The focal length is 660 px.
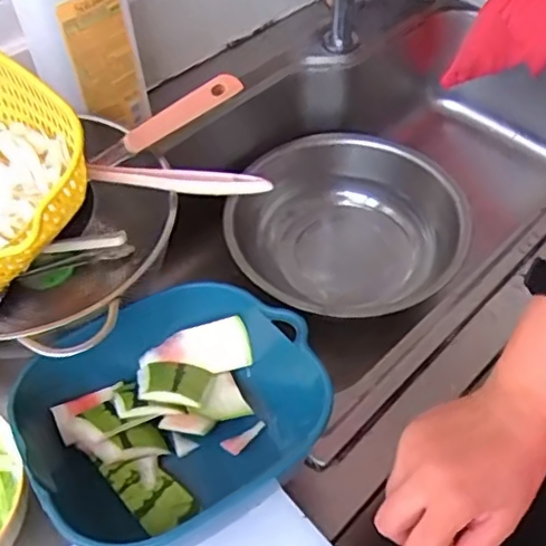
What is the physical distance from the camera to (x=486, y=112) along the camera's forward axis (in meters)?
1.062

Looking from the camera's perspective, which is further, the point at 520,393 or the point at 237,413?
the point at 237,413

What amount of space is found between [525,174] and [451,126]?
0.474 ft

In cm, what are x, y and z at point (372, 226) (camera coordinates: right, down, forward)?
(15.7, -7.3, 103.8)

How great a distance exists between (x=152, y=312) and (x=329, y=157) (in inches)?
18.85

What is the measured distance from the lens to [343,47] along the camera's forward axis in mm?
929

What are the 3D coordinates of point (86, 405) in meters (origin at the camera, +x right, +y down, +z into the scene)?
(-0.153, 0.109, 0.535)

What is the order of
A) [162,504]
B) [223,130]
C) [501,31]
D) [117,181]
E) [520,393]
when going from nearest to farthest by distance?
[520,393] → [162,504] → [117,181] → [223,130] → [501,31]

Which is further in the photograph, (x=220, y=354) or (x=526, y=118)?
(x=526, y=118)

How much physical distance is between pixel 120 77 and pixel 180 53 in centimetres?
18.1

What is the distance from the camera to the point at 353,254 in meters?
1.038

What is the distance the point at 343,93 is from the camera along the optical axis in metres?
0.984

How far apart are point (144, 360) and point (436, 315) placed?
0.282 meters

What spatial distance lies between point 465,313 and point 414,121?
547 mm

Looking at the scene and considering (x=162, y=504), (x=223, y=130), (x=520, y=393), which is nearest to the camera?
(x=520, y=393)

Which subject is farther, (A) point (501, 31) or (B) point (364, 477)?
(A) point (501, 31)

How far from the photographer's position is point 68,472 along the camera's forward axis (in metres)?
0.513

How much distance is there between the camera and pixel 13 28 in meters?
0.681

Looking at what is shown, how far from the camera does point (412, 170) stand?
2.940 ft

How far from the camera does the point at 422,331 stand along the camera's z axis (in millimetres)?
630

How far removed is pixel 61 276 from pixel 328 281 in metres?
0.479

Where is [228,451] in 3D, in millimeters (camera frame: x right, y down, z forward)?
(-36, 143, 520)

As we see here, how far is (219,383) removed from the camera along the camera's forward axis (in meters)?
0.563
